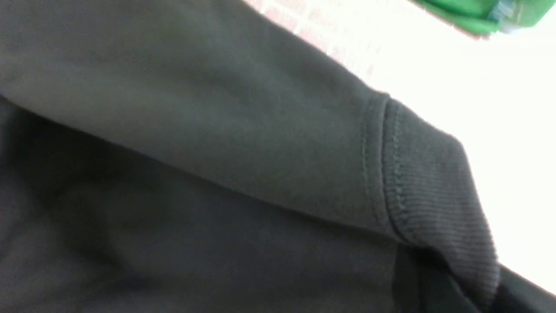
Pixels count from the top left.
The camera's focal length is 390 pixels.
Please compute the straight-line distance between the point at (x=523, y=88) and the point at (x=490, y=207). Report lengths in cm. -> I get 20.5 cm.
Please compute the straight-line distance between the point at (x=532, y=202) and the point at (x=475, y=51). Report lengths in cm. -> I get 22.4 cm.
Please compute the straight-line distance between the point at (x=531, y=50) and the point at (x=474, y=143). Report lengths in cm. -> I get 21.7 cm.
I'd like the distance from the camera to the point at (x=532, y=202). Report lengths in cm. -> I'd say 49.5 cm.
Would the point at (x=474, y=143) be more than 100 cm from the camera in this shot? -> No
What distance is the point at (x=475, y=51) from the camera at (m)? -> Approximately 0.568 m.
